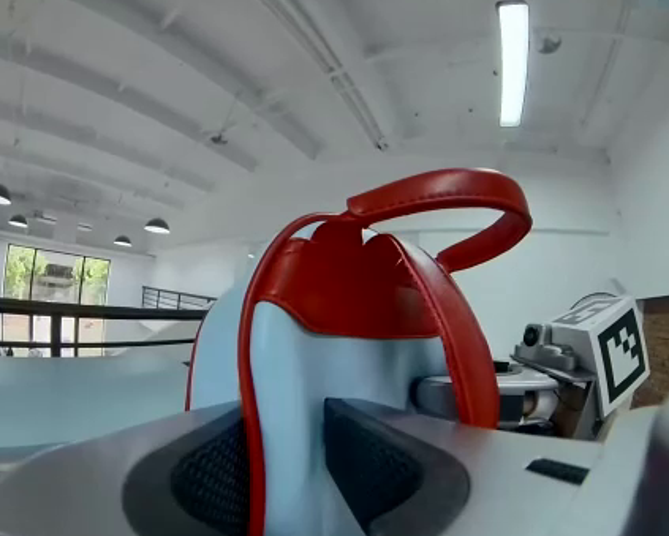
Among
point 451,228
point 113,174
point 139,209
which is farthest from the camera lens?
point 139,209

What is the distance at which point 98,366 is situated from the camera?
762 mm

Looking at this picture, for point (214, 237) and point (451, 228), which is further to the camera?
point (214, 237)

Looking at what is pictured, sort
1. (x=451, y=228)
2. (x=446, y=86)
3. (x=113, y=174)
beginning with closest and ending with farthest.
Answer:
(x=446, y=86), (x=451, y=228), (x=113, y=174)

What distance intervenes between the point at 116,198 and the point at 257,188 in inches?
151.55

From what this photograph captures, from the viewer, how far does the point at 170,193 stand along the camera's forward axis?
4805mm

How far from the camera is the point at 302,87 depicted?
2.373m

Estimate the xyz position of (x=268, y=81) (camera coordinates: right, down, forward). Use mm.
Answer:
(-690, -2153, 2281)

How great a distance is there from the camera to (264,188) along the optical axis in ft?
14.075

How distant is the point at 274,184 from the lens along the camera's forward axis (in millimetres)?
4181

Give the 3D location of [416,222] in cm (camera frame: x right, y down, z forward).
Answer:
(101.7, -56.7, 290.1)

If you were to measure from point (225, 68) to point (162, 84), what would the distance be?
38.34 inches

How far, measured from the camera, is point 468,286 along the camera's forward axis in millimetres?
2721

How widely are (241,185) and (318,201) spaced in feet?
6.654

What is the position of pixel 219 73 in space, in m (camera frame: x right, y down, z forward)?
(-1.162, -2.134, 1.991)

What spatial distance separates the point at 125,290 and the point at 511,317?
9056 mm

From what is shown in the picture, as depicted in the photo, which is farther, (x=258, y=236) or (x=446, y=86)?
(x=258, y=236)

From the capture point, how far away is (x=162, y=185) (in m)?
4.442

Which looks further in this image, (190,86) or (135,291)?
(135,291)

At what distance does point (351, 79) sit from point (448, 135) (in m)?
1.441

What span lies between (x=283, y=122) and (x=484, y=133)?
2.533 meters

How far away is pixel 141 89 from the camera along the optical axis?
2.095 metres

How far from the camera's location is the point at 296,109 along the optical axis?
8.976ft
